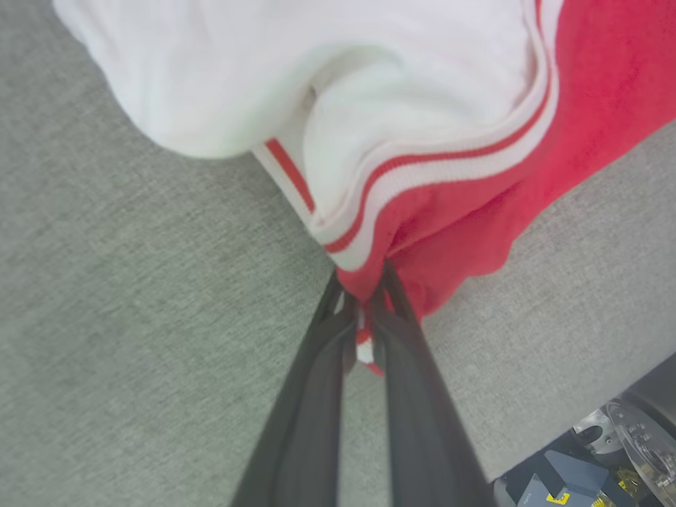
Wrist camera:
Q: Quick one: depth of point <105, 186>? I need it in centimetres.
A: Maybe 10.6 centimetres.
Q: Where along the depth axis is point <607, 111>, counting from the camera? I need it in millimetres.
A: About 102 millimetres.
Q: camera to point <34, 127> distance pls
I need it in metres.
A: The camera is 0.102 metres from point <34, 127>.
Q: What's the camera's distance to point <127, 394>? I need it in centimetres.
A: It's roughly 12.2 centimetres from the lens.
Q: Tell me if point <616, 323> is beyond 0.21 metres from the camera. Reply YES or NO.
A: NO.
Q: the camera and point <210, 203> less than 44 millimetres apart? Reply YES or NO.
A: NO.
